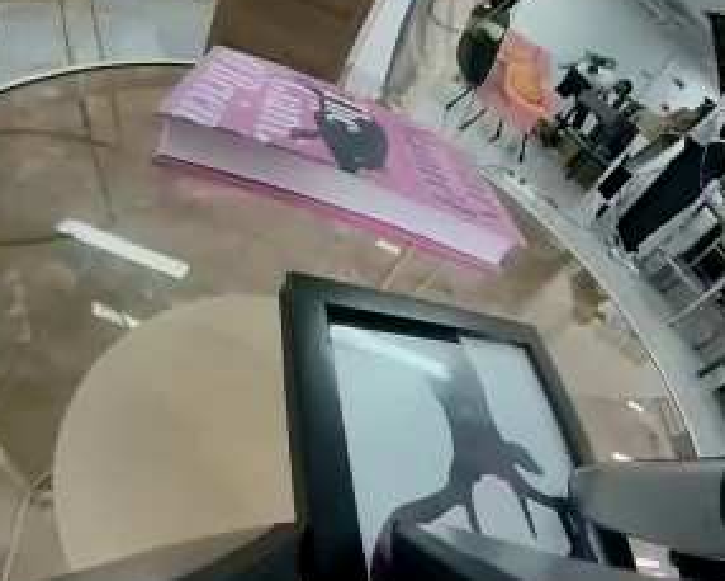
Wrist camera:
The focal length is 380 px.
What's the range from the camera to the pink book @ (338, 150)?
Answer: The depth is 0.7 ft.
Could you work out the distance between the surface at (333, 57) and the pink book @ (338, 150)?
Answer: Roughly 3.7 ft in a straight line.
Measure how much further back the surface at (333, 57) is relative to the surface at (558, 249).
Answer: The surface at (333, 57) is farther by 2.4 ft.
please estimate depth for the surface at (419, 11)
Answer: It's about 4.8 ft away.
